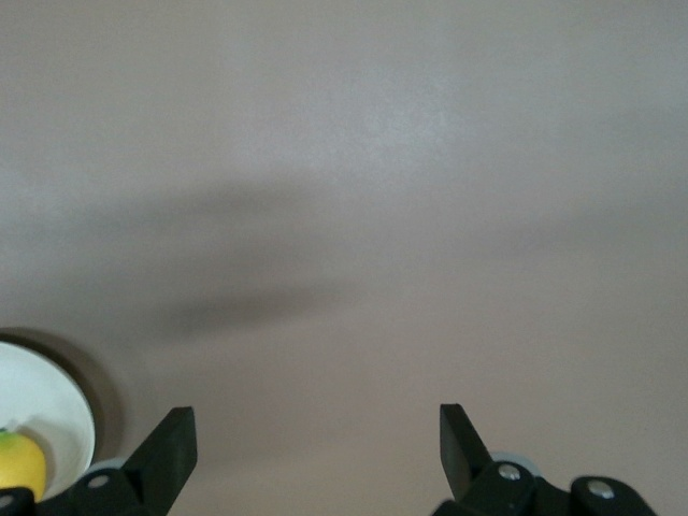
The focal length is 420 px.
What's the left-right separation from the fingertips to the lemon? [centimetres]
30.1 left
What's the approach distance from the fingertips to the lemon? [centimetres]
22.3
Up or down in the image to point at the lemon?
down
